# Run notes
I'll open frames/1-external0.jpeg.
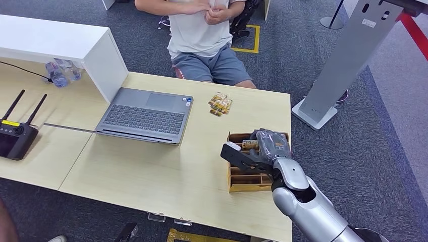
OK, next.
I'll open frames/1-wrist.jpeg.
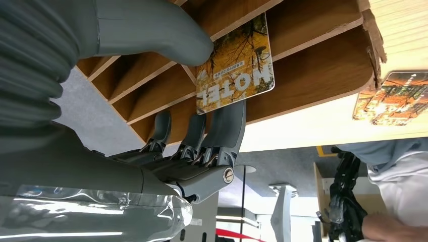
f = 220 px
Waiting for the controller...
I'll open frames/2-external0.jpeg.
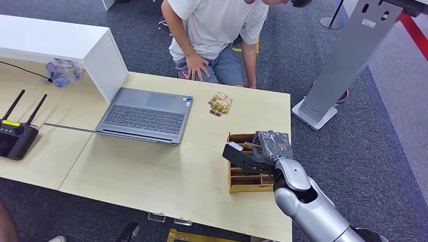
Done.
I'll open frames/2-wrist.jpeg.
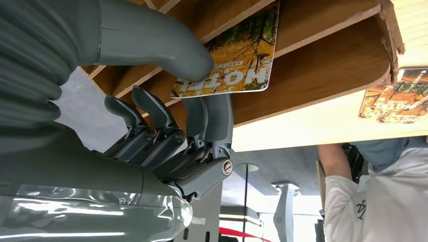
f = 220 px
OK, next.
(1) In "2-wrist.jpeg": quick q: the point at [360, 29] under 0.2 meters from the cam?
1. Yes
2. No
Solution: 1. Yes
